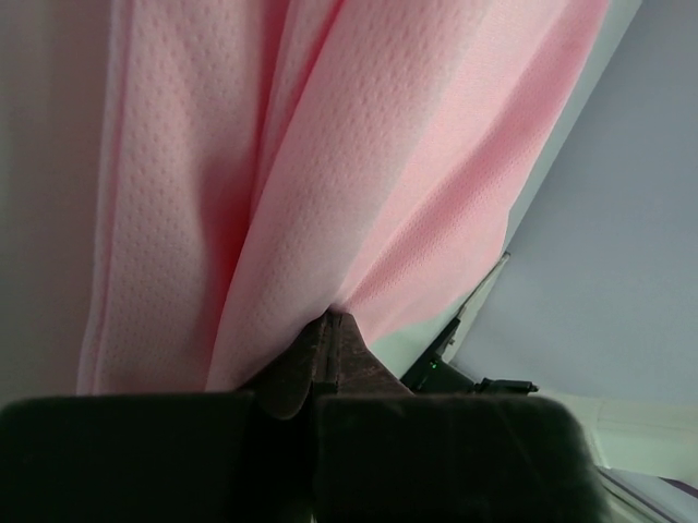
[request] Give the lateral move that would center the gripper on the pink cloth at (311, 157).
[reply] left: 0.1 in
